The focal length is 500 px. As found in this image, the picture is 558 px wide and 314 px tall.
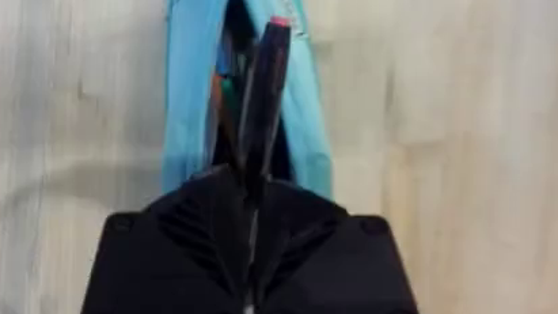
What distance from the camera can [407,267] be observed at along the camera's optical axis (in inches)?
14.61

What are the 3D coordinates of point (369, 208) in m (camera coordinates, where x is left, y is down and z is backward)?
(-0.064, 0.037, -0.362)

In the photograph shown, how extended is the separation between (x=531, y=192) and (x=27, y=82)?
0.368 m

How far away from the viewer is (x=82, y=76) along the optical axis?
0.309m

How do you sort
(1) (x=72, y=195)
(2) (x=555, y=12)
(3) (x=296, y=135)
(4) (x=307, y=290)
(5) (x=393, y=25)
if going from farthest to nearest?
(2) (x=555, y=12), (5) (x=393, y=25), (1) (x=72, y=195), (3) (x=296, y=135), (4) (x=307, y=290)

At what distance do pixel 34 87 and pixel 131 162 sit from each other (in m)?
0.076

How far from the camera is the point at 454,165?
376 millimetres

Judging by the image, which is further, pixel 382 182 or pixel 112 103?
pixel 382 182

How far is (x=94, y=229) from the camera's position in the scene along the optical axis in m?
0.317

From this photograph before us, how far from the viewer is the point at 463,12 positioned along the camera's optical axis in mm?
371

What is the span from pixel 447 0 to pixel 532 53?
0.262 ft

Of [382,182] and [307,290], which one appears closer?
[307,290]

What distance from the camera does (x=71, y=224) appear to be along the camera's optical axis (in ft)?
1.029

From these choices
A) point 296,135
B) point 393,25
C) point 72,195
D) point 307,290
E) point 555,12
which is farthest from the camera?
point 555,12

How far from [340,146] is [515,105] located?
141 millimetres

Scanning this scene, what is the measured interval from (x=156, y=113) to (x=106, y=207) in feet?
0.229

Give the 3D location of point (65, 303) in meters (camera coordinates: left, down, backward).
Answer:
(0.139, 0.096, -0.316)

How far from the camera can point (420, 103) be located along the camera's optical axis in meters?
0.367

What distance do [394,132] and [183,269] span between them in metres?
0.249

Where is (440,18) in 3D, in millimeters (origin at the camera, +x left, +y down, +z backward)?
(-116, -100, -367)

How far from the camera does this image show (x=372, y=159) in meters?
0.360

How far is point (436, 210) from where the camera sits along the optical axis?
37.4cm
